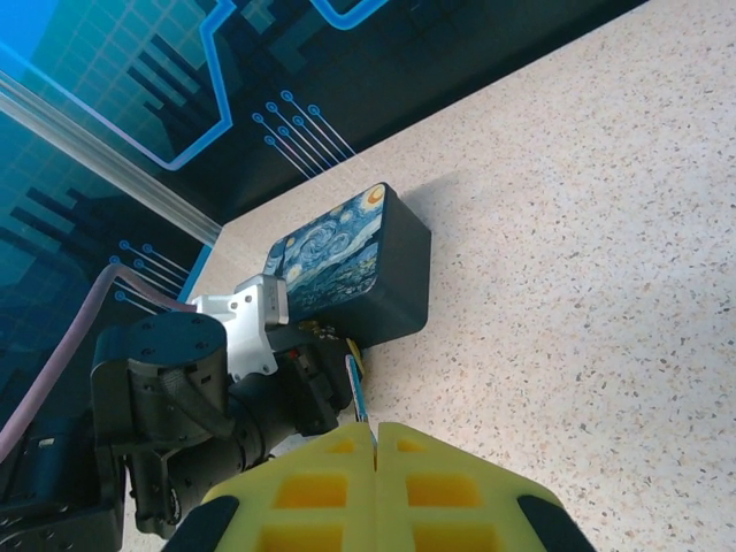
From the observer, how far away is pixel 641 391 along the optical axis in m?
0.255

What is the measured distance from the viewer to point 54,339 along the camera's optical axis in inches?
29.47

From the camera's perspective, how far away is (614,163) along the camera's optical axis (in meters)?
0.354

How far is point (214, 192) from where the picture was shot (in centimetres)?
88.7

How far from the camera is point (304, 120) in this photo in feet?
2.245

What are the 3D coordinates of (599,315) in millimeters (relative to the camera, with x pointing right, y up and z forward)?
(152, -23, 296)

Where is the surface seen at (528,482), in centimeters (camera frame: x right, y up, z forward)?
(2.4, -3.0, 6.7)

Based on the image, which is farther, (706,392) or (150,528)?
(150,528)

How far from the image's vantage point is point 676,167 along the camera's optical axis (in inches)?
12.44

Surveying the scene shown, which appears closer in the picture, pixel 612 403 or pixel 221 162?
pixel 612 403

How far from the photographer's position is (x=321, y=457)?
0.248 ft

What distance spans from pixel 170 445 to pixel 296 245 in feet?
0.870

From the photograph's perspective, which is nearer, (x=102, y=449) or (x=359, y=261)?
(x=102, y=449)

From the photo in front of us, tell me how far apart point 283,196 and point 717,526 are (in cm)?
72.0

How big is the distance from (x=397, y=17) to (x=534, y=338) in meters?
0.416

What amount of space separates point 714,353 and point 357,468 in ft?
0.834

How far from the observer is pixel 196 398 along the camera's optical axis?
9.41 inches
